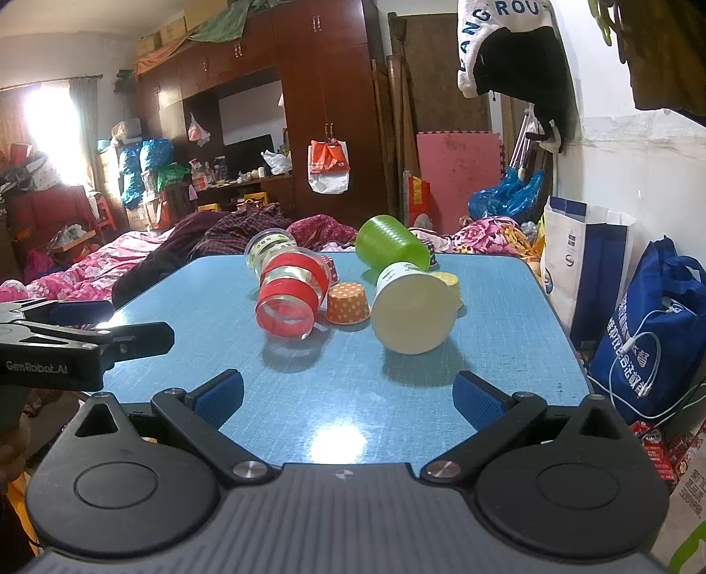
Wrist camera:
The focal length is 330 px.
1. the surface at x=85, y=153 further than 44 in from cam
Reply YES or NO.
YES
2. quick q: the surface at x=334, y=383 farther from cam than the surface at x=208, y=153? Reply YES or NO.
NO
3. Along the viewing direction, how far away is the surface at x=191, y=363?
11.3 in
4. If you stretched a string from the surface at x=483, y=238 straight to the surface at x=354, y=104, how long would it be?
61.1 in
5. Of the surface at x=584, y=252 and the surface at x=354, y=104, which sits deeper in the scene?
the surface at x=354, y=104
